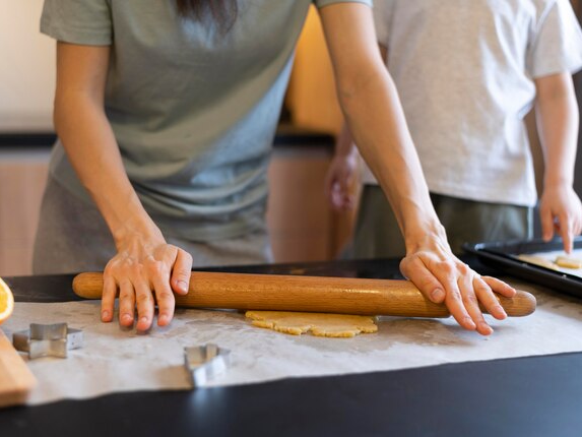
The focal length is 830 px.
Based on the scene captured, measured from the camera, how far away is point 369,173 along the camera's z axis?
1694 millimetres

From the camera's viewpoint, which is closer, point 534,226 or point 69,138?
point 69,138

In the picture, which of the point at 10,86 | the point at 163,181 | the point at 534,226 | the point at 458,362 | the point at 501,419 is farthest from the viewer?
the point at 10,86

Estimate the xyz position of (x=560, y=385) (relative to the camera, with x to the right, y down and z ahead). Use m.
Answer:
(0.26, 0.16, 0.80)

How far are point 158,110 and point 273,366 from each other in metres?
0.65

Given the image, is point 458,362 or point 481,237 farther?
point 481,237

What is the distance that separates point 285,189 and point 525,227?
119 centimetres

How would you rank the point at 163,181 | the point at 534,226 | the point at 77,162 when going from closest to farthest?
the point at 77,162
the point at 163,181
the point at 534,226

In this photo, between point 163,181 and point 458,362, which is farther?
point 163,181

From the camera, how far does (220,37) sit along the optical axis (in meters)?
1.30

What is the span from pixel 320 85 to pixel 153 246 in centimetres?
201

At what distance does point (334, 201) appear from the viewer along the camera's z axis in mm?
1789

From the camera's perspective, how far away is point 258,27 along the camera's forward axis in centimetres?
131

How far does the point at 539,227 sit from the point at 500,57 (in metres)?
0.74

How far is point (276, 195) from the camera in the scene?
2.73 meters

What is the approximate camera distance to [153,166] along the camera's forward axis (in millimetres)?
1390

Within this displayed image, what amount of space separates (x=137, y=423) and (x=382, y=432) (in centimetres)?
20

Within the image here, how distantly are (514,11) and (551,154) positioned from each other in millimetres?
283

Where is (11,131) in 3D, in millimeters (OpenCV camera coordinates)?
(-834, -259, 2464)

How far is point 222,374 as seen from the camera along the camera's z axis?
80 cm

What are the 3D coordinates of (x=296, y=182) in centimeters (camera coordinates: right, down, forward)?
(2, -12, 274)

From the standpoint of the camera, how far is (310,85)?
3.05 meters

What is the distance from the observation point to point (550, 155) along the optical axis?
1.61m
